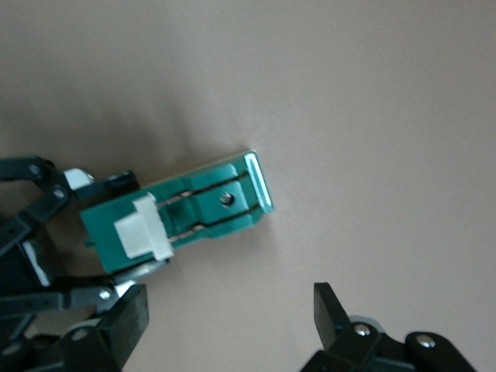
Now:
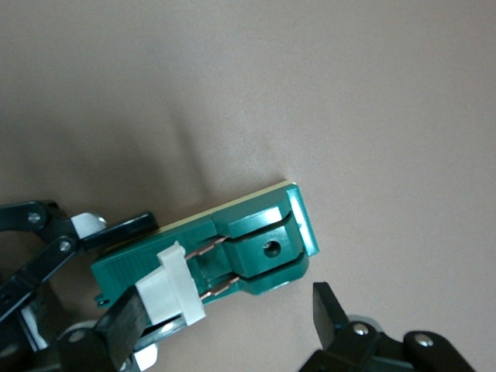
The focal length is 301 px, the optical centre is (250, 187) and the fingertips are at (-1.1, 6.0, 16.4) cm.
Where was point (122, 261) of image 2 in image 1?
[106, 211]
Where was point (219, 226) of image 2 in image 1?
[186, 182]
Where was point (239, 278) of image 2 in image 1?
[202, 225]
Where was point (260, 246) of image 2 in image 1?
[217, 197]
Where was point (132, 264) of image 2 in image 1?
[114, 212]
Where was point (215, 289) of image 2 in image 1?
[182, 233]
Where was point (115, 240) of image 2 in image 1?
[100, 192]
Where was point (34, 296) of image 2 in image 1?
[33, 236]
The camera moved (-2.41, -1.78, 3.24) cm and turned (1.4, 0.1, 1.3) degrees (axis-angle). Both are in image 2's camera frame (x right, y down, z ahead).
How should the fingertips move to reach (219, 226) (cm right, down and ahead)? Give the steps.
Same point in image 1: (186, 182)
Lens distortion: small
With the camera's turn undone = (186, 182) rotated by (-1.4, -0.1, -1.3) degrees = (185, 191)
Disparity in y = 191 − 226 = -35 px
Pixels from centre = 191 − 187 = 4 px
Depth = (focal length × move down − pixels from centre × move ahead) / disparity = (301 × (-1.78) − 4 × 3.24) / (-35) = (-535.78 − 12.96) / (-35) = -548.74 / (-35) = 15.7 cm
Right of the camera = (x − centre x) × depth / focal length = (219 − 250) × 15.7 / 301 = -1.6 cm
Down from the camera = (y − centre y) × depth / focal length = (226 − 187) × 15.7 / 301 = 2.0 cm
From the fingertips = (right, down, depth) − fingertips = (-1.6, 2.0, 15.7) − (-1.1, 6.0, 16.4) = (-0.5, -4.0, -0.7) cm
Between the fingers? no
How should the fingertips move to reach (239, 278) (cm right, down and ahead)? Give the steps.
Same point in image 1: (202, 225)
Lens distortion: small
With the camera's turn undone = (202, 225) rotated by (-1.4, -0.1, -1.3) degrees = (202, 234)
Disparity in y = 234 − 278 = -44 px
Pixels from centre = 234 − 187 = 47 px
Depth = (focal length × move down − pixels from centre × move ahead) / disparity = (301 × (-1.78) − 47 × 3.24) / (-44) = (-535.78 − 152.28) / (-44) = -688.06 / (-44) = 15.6 cm
Right of the camera = (x − centre x) × depth / focal length = (239 − 250) × 15.6 / 301 = -0.6 cm
Down from the camera = (y − centre y) × depth / focal length = (278 − 187) × 15.6 / 301 = 4.7 cm
From the fingertips = (right, down, depth) − fingertips = (-0.6, 4.7, 15.6) − (-1.1, 6.0, 16.4) = (0.5, -1.3, -0.8) cm
Between the fingers? maybe
